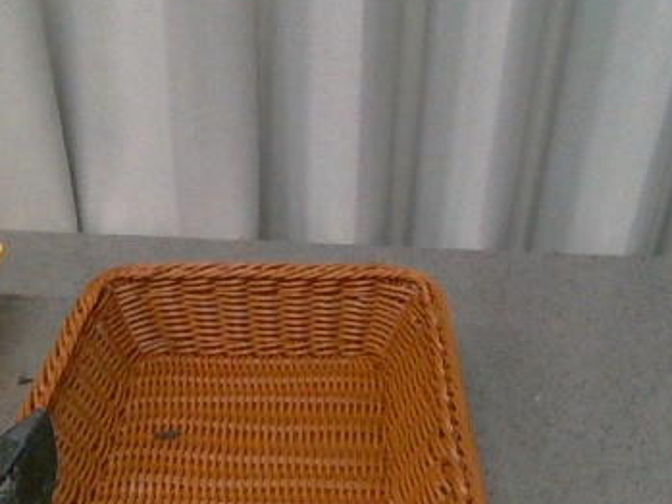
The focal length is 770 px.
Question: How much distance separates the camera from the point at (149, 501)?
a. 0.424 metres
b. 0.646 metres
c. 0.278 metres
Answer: a

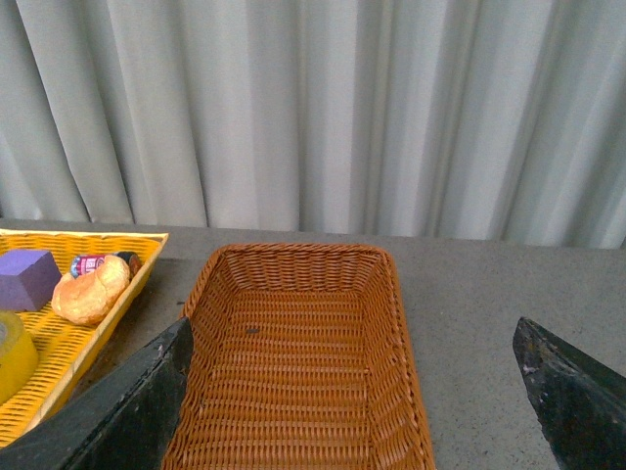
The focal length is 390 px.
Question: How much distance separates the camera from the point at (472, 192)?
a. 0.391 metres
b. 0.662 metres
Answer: b

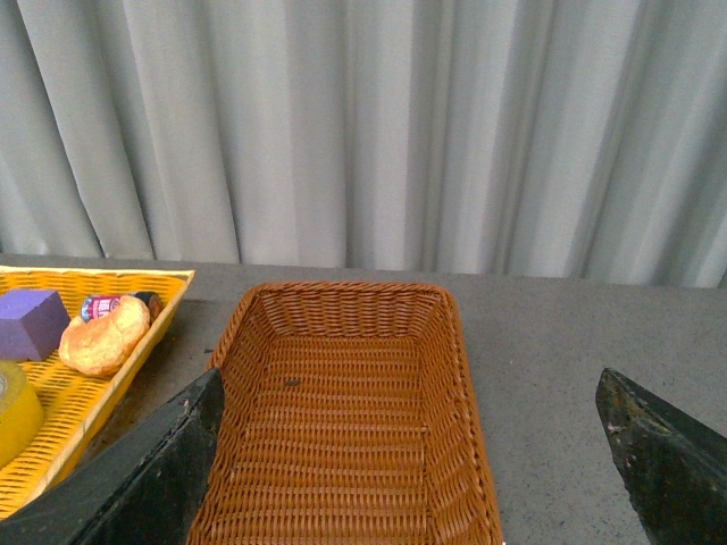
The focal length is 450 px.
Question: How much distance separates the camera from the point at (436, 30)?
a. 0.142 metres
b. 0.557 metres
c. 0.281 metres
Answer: b

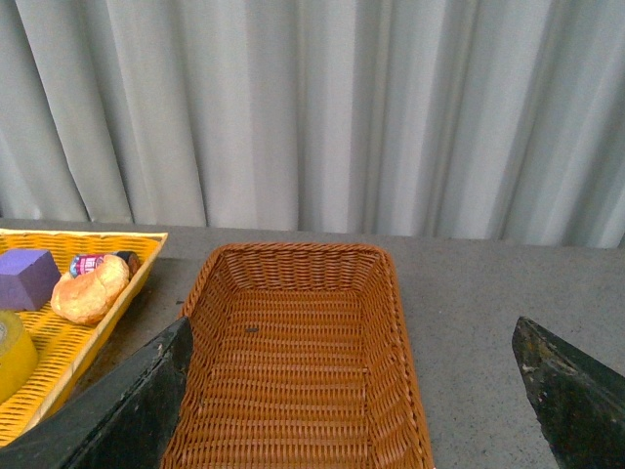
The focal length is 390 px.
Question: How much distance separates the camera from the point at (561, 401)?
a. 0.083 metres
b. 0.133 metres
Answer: a

